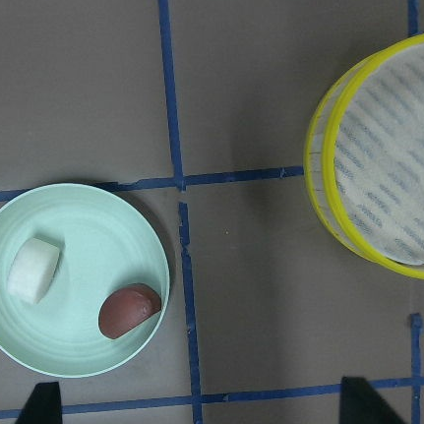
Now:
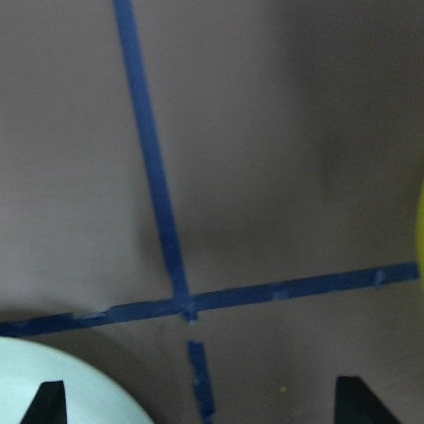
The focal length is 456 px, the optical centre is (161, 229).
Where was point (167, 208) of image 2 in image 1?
[175, 127]
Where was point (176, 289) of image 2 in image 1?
[175, 172]
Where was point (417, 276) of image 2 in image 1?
[302, 174]
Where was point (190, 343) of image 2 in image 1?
[180, 203]
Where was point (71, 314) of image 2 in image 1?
[117, 182]
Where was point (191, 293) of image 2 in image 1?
[183, 175]
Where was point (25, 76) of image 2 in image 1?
[105, 48]
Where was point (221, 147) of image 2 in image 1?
[206, 96]
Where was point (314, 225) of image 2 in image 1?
[251, 143]
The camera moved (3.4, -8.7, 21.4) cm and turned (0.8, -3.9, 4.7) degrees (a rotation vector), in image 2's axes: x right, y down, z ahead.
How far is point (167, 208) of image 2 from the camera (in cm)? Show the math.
In image 1: (175, 127)
Lens distortion: small
Corrected for the turn = (175, 127) rotated by (-0.8, 3.9, -4.7) degrees = (198, 131)
Disparity in y = 131 - 208 = -77 px
Pixels from centre = 131 - 229 = -98 px
Depth = (focal length * move down - pixels from centre * move ahead) / disparity = (456 * (-8.7) - (-98) * 21.4) / (-77) = (-3967.2 - (-2097.2)) / (-77) = -1870 / (-77) = 24.3 cm
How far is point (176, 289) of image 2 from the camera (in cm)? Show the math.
In image 1: (175, 172)
Lens distortion: small
Corrected for the turn = (175, 172) rotated by (-0.8, 3.9, -4.7) degrees = (202, 176)
Disparity in y = 176 - 289 = -113 px
Pixels from centre = 176 - 229 = -53 px
Depth = (focal length * move down - pixels from centre * move ahead) / disparity = (456 * (-8.7) - (-53) * 21.4) / (-113) = (-3967.2 - (-1134.2)) / (-113) = -2833 / (-113) = 25.1 cm
